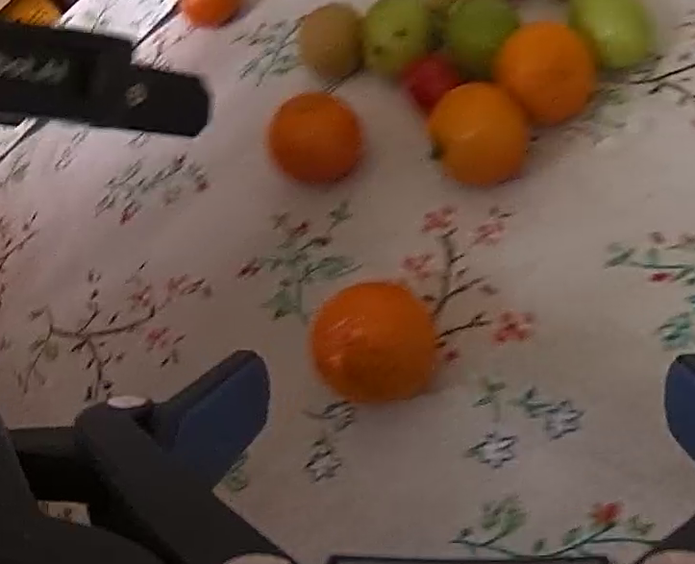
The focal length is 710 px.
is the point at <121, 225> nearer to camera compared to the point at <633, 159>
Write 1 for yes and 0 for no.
0
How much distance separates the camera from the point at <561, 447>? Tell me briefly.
Roughly 171 mm from the viewpoint.
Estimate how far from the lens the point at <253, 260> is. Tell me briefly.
239 mm.
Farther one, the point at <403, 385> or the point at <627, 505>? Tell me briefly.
The point at <403, 385>, I'd say.
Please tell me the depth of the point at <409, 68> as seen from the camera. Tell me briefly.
I'd say 239 mm.
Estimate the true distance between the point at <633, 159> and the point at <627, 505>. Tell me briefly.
About 105 mm.
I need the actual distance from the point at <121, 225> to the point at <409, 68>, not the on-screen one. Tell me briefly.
The distance is about 127 mm.
